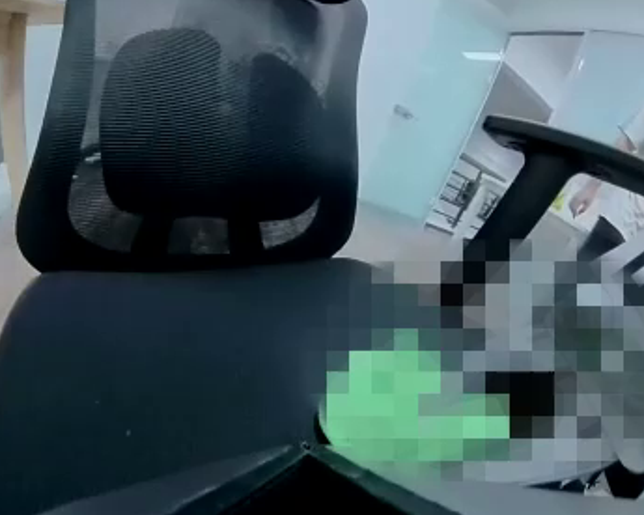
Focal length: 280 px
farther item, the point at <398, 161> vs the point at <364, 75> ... the point at <398, 161>
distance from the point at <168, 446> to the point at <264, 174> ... 0.365 meters
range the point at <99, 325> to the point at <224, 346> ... 0.102 meters
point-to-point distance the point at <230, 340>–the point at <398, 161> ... 2.972 meters
